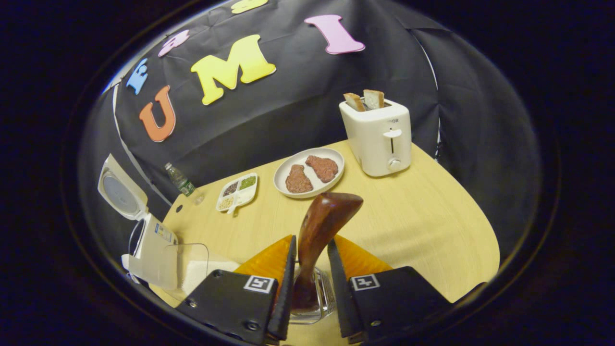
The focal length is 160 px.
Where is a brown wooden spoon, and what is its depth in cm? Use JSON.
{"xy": [334, 207], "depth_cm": 9.2}
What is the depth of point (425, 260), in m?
0.150
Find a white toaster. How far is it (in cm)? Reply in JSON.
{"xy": [378, 131], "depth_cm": 25.4}
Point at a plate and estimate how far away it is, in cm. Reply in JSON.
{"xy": [325, 153], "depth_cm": 46.6}
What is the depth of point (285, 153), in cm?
67.4
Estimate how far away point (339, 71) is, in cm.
47.4
